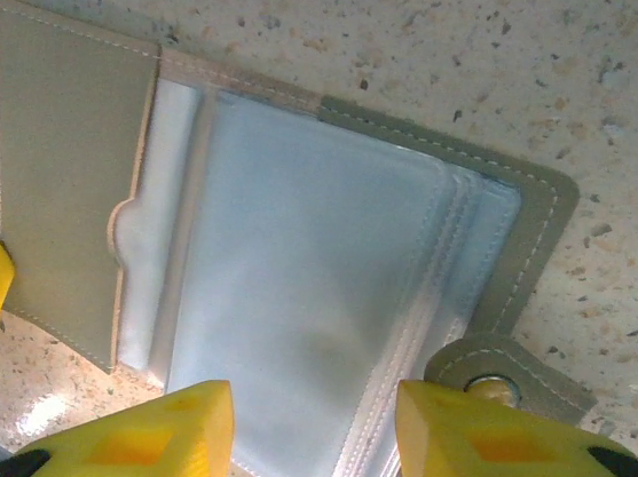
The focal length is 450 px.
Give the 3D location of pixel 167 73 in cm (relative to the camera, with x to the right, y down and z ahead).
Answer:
(-4.1, -4.4, 11.9)

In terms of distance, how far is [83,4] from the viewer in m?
0.124

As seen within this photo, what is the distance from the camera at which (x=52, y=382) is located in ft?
0.557

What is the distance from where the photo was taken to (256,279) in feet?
0.378

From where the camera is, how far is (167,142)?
0.400 feet

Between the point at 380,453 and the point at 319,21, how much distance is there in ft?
0.356

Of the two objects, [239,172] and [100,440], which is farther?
[239,172]

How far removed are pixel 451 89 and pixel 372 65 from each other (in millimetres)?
18

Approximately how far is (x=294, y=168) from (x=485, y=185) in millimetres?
43

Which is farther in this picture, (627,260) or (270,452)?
(270,452)

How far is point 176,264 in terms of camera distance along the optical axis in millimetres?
127

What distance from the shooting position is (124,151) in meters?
0.128

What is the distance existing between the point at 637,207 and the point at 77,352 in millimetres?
173

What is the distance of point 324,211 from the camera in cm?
10.5

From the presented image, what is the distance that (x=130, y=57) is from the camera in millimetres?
122

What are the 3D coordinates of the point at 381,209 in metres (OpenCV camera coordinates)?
(0.014, -0.006, 0.101)

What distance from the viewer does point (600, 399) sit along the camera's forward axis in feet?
0.329

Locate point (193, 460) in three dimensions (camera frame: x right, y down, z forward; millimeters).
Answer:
(-19, 33, 65)

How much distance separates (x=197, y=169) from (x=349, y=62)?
4.8 cm

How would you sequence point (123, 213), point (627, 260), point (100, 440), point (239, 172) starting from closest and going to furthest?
point (100, 440) < point (627, 260) < point (239, 172) < point (123, 213)

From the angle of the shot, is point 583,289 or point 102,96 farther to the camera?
point 102,96

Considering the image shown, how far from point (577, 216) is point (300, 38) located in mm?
73

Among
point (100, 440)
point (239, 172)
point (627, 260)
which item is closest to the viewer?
point (100, 440)
